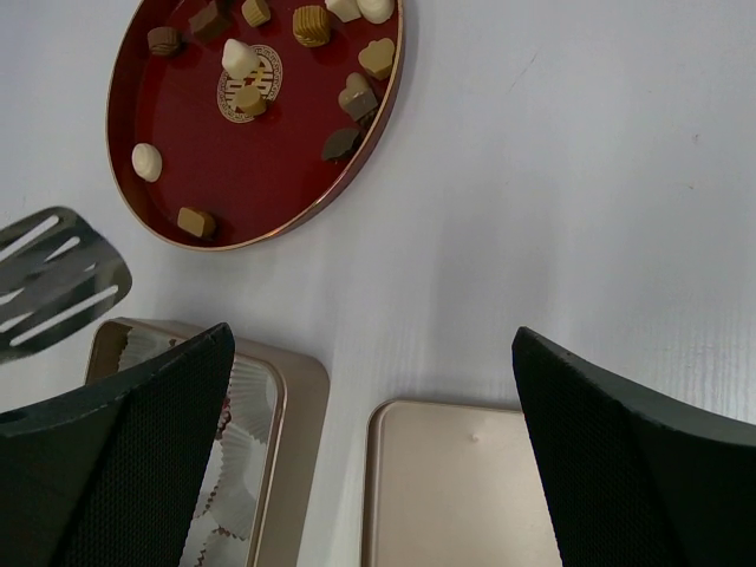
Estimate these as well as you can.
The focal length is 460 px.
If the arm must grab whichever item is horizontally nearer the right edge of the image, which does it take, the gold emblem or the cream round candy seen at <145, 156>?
the gold emblem
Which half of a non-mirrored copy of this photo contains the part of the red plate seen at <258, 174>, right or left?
left
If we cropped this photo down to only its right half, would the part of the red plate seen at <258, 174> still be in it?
no
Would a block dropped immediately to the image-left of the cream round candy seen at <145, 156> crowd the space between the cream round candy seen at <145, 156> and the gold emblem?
no
